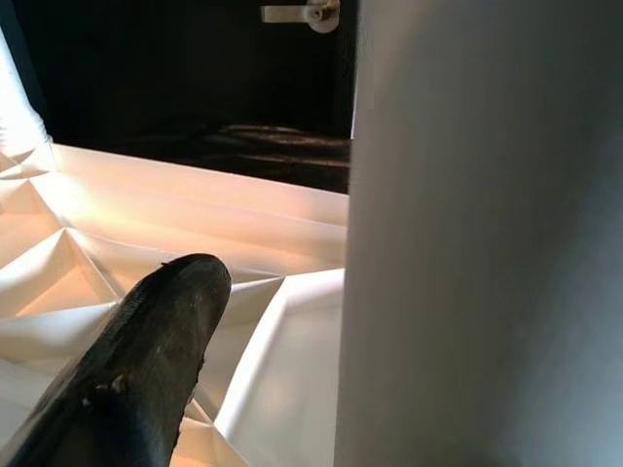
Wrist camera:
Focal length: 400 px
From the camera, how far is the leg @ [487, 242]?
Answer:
Measured from the camera, the leg @ [487, 242] is 6.0 cm away.
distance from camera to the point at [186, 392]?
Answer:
From the viewpoint of this photo, the point at [186, 392] is 7.2 cm away.
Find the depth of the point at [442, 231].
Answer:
The point at [442, 231] sits 6.8 cm from the camera.
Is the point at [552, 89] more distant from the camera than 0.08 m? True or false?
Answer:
False
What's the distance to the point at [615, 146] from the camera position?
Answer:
The range from the camera to the point at [615, 146] is 4.6 cm.
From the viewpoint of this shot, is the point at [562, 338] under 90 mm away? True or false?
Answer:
True
